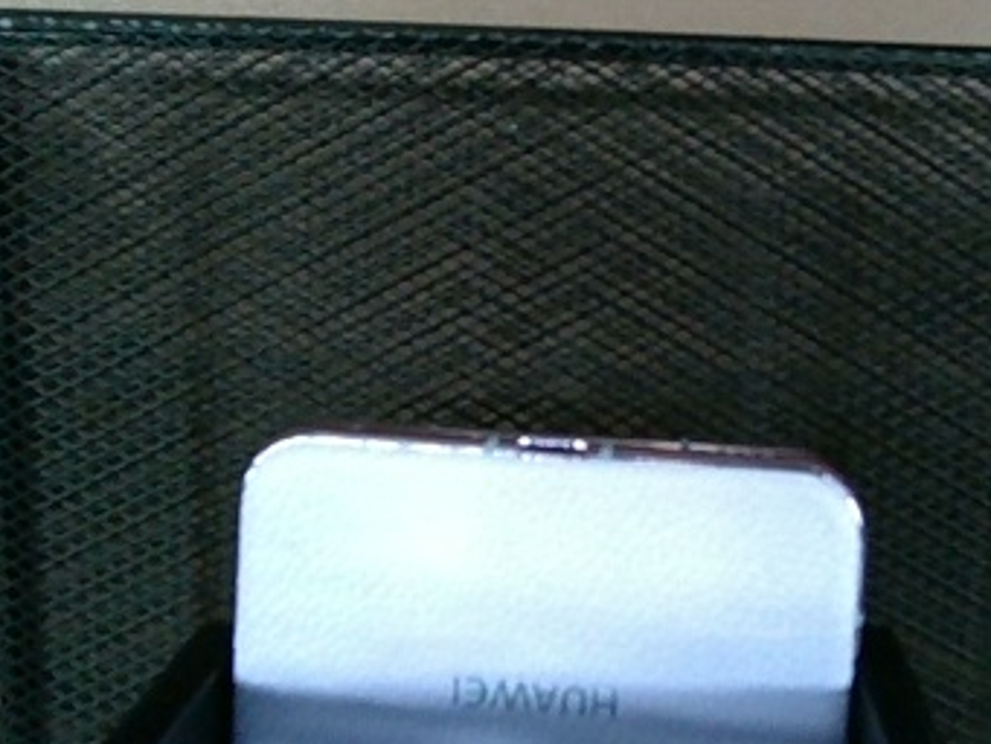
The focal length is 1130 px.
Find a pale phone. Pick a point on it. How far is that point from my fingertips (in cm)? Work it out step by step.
Where the fingertips would meet: pixel (555, 666), depth ≈ 16.4 cm
Pale phone: pixel (547, 666), depth ≈ 13.2 cm
Ahead = object depth - fingertip depth = 13.2 - 16.4 = -3.2 cm
Right of the fingertips ≈ 0.1 cm
Down from the fingertips ≈ -1.2 cm
Distance = √(ahead² + right² + down²) = √((-3.2)² + 0.1² + (-1.2)²) = 3.4 cm
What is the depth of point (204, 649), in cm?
14.2
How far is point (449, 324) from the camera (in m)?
0.237
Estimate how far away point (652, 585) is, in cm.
13.1
